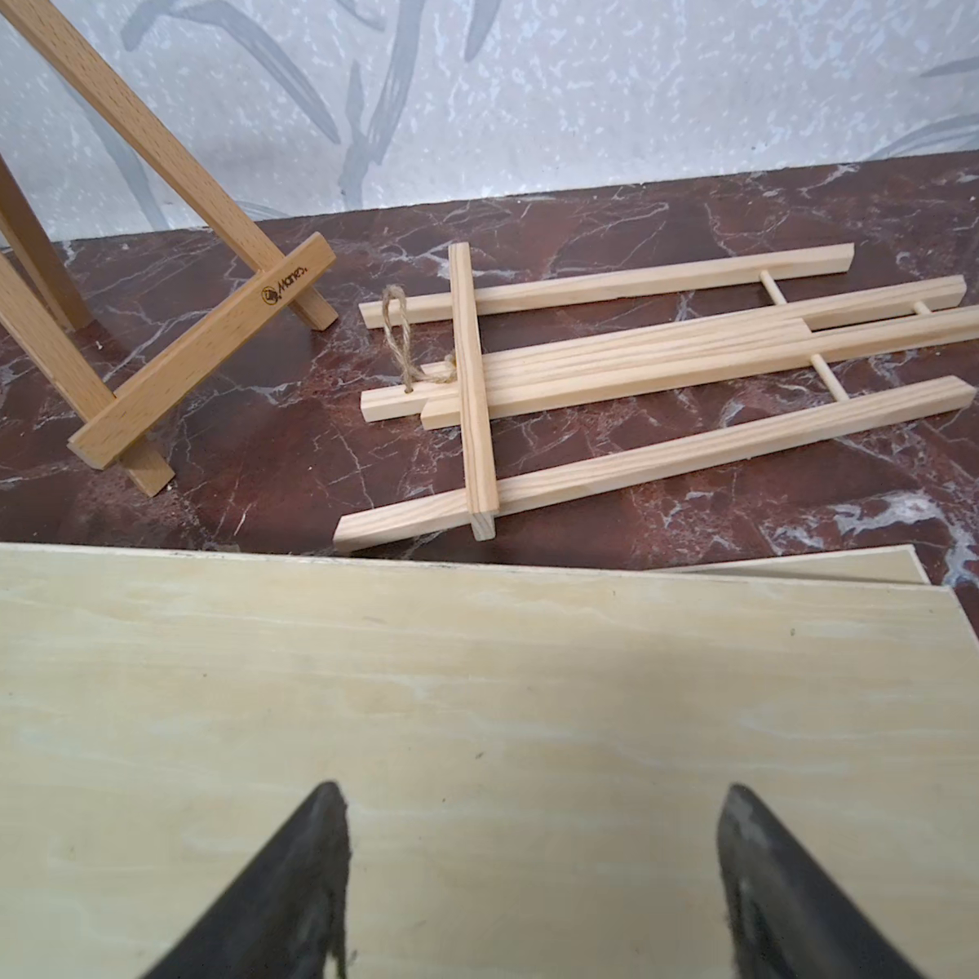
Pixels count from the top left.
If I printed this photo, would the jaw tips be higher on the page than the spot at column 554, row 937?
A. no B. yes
B
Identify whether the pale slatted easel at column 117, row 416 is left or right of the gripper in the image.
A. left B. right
A
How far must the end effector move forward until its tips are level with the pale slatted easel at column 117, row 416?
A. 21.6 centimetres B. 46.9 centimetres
A
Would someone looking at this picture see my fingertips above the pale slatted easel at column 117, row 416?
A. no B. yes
A
